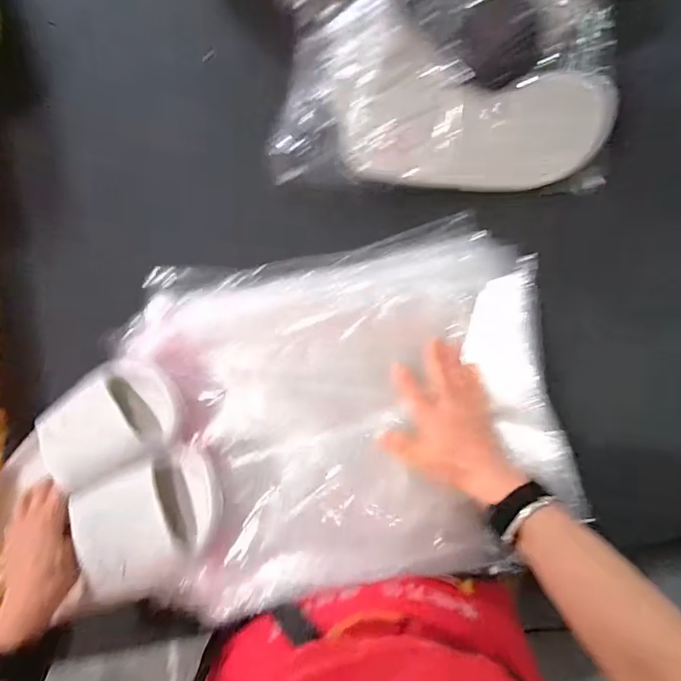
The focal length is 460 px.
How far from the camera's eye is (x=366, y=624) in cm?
37.5

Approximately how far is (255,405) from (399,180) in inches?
11.42

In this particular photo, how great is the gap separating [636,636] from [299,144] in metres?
0.509

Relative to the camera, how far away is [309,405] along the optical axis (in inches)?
19.22

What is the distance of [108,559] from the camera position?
1.300ft

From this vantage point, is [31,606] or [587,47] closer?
[31,606]

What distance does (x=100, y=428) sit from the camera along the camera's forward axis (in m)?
0.441

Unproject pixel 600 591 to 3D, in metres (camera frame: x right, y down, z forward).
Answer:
(0.178, 0.172, 0.314)

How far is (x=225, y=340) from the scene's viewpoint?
1.580ft

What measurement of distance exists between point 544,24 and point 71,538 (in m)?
0.625

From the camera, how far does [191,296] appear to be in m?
0.480

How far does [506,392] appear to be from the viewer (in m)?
0.482

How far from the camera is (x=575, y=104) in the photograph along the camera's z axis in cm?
45.9

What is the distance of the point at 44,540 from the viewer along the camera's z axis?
40.5 cm

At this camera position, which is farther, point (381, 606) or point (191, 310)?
point (191, 310)

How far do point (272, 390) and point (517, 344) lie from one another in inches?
10.30

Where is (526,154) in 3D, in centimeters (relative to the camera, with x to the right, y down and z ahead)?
(19.7, -19.7, 48.8)

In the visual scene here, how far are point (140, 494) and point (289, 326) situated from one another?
0.213m

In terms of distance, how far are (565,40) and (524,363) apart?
0.311m

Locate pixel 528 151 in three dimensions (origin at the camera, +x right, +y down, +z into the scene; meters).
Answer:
(0.199, -0.200, 0.486)
